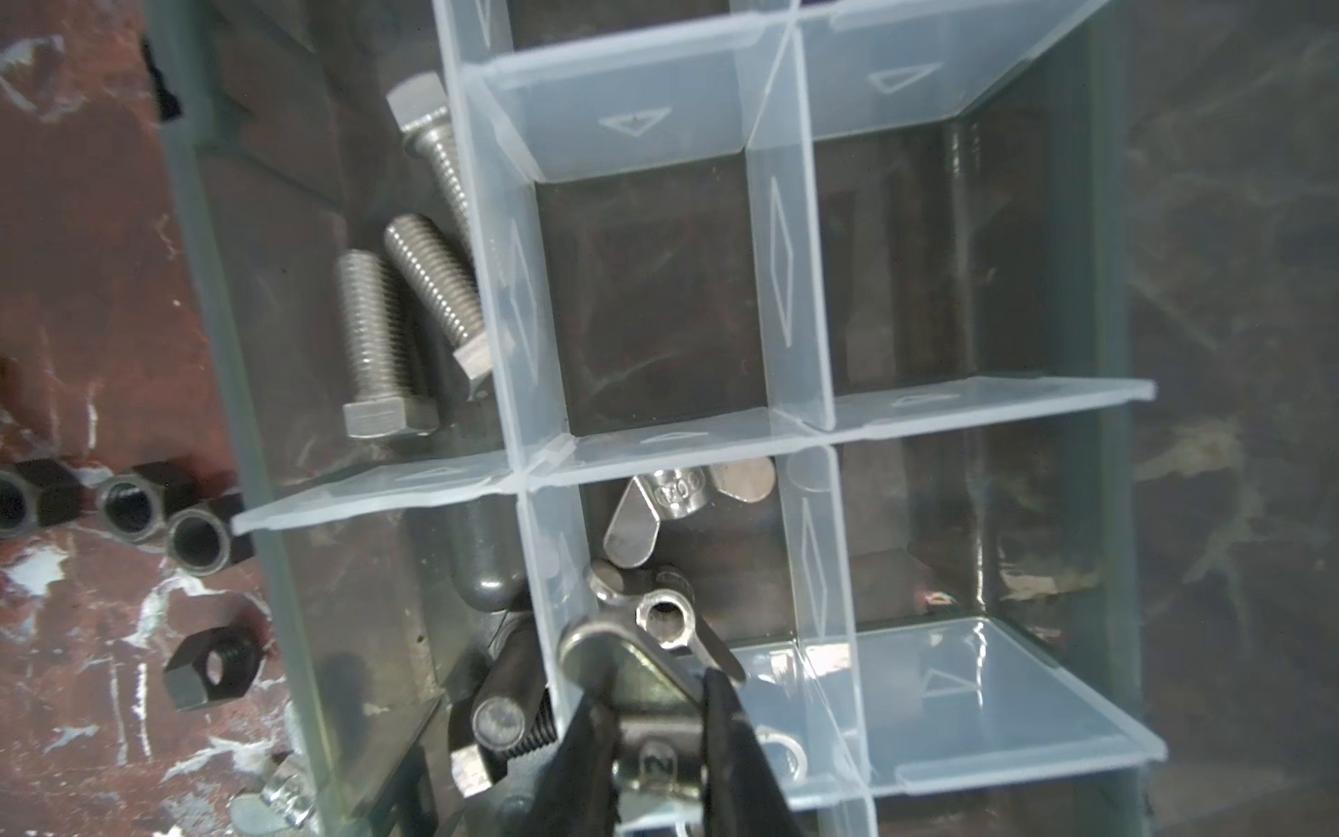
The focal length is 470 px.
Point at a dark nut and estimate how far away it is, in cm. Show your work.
Position in the image: (211, 669)
Edges: (200, 632), (223, 702)
Span in pixels = sqrt((223 - 200)^2 + (702 - 632)^2) = 74 px
Physical span: about 2.2 cm
Distance from the camera = focal length * physical span / span in pixels = 470 * 2.2 / 74 = 14.0 cm
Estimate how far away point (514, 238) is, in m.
0.11
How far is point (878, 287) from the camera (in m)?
0.14
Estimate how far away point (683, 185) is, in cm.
14.1
